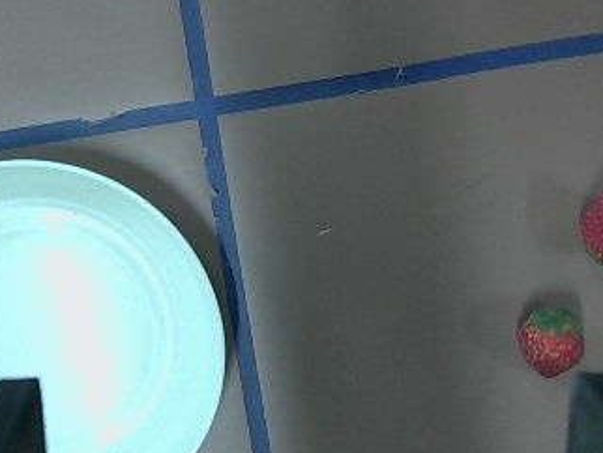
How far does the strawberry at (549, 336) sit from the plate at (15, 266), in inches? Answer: 10.8
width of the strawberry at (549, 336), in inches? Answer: 1.2
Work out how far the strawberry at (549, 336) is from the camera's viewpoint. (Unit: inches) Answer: 17.2
